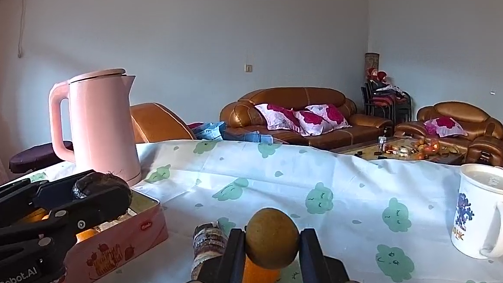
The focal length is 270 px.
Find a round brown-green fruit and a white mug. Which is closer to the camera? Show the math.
Round brown-green fruit: pixel (270, 232), depth ≈ 11.2 cm
White mug: pixel (489, 195), depth ≈ 21.5 cm
Compare the depths: 11.2 < 21.5
Closer: round brown-green fruit
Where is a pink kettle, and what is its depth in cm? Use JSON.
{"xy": [99, 95], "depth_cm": 39.0}
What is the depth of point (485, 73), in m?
2.726
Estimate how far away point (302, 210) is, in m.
0.379
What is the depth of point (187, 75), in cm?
255.1
